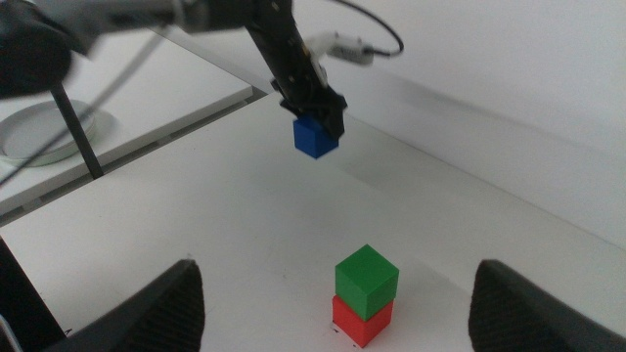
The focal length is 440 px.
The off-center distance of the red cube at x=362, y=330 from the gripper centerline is 5 cm to the right.
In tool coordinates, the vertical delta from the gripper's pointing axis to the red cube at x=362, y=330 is 26 cm down.
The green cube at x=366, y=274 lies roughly 36 cm from the fingertips.
